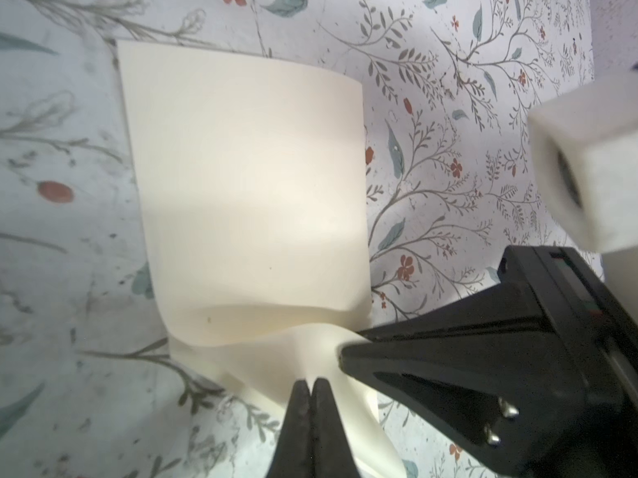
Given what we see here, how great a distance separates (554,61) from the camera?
1.121 feet

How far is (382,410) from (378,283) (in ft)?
0.220

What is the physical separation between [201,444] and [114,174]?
9.4 cm

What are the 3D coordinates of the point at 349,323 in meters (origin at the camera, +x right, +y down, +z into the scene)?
(0.015, 0.040, 0.141)

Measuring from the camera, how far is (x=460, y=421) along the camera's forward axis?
0.123 metres

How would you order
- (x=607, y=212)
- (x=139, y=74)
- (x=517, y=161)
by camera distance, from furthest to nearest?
(x=517, y=161) > (x=139, y=74) > (x=607, y=212)

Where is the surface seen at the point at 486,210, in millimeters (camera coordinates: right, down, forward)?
(138, -22, 232)

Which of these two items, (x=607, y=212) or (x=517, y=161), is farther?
(x=517, y=161)

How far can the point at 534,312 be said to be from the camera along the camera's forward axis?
10.6 centimetres

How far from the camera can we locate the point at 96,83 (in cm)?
8.4

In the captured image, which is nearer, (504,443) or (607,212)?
(607,212)

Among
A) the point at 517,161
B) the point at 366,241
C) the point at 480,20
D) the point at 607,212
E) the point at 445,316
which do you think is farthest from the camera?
the point at 517,161

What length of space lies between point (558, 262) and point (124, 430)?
18.0cm

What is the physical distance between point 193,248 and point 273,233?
0.032 metres

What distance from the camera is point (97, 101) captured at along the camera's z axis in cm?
8.4

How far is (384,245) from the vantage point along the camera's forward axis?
0.160 m

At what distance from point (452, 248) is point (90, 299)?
8.07 inches

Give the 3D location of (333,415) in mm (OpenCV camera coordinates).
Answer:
(4, 46, 77)

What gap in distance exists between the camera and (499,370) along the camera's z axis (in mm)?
95

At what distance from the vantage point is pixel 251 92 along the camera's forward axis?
0.114 m

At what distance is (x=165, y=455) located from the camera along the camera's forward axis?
94 millimetres

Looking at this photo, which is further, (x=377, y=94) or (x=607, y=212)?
(x=377, y=94)

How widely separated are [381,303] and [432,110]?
12.8 cm
